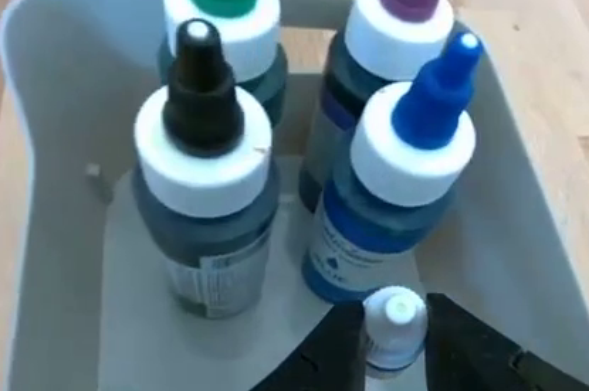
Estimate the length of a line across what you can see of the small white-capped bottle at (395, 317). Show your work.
True size ≈ 1.9 cm
Edges: (394, 286), (398, 372)
Size in pixels = √((398 - 394)² + (372 - 286)²) = 86 px
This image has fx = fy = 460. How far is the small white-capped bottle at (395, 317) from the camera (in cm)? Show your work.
Depth = focal length × true size / size in pixels = 460 × 1.9 / 86 = 10.2 cm
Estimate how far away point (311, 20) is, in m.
0.15
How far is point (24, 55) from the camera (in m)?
0.12
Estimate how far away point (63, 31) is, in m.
0.13
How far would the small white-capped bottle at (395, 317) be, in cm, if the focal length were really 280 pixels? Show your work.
Depth = focal length × true size / size in pixels = 280 × 1.9 / 86 = 6.2 cm
